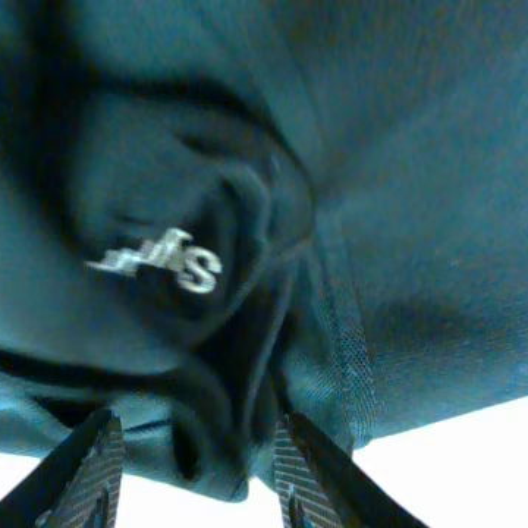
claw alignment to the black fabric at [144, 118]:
0.012 m to the left, 0.056 m up
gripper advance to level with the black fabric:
0.038 m
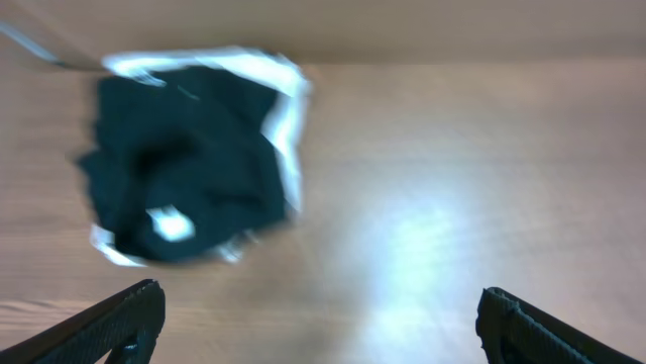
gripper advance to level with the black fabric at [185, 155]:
0.248 m
